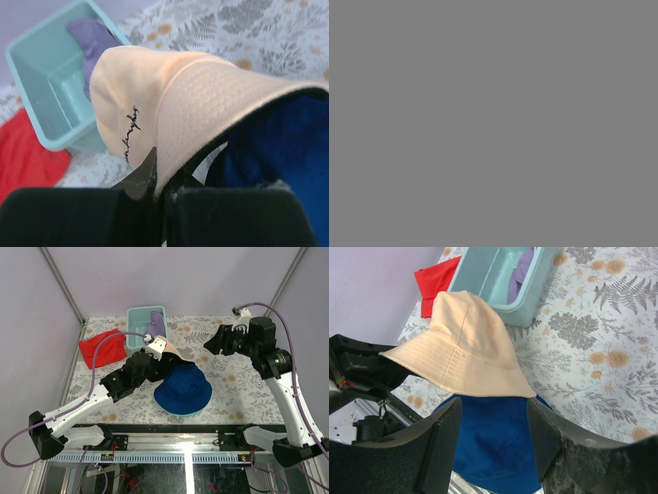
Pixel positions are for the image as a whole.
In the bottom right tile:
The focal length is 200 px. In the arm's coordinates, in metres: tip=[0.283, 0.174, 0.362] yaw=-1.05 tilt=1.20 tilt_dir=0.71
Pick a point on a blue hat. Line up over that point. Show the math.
Blue hat: at (493, 453)
Where the gripper would land: (563, 420)
Offset right in the image ~ -0.064 m
Offset up in the image ~ -0.052 m
Image right, in the arm's axes = (cos(yaw), sin(yaw)) = (cos(-1.05), sin(-1.05)) = (0.498, -0.867)
Image up, in the arm's axes = (-sin(yaw), cos(yaw)) = (0.867, 0.498)
Move = offset right * image right + offset up * image up = -0.064 * (0.498, -0.867) + (-0.052) * (0.867, 0.498) = (-0.077, 0.030) m
Target = tip + move = (0.283, 0.174) + (-0.077, 0.030) = (0.206, 0.204) m
Distance to move = sqrt((-0.077)**2 + 0.030**2) = 0.083 m
Already lined up (within 0.02 m)? 0.083 >= 0.02, so no
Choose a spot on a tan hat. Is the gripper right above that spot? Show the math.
Tan hat: at (468, 344)
Where the gripper would land: (563, 420)
Offset right in the image ~ -0.071 m
Offset up in the image ~ 0.083 m
Image right, in the arm's axes = (cos(yaw), sin(yaw)) = (cos(-1.05), sin(-1.05)) = (0.498, -0.867)
Image up, in the arm's axes = (-sin(yaw), cos(yaw)) = (0.867, 0.498)
Move = offset right * image right + offset up * image up = -0.071 * (0.498, -0.867) + 0.083 * (0.867, 0.498) = (0.037, 0.103) m
Target = tip + move = (0.283, 0.174) + (0.037, 0.103) = (0.320, 0.277) m
Distance to move = sqrt(0.037**2 + 0.103**2) = 0.109 m
Lined up (within 0.02 m)? 0.109 >= 0.02, so no
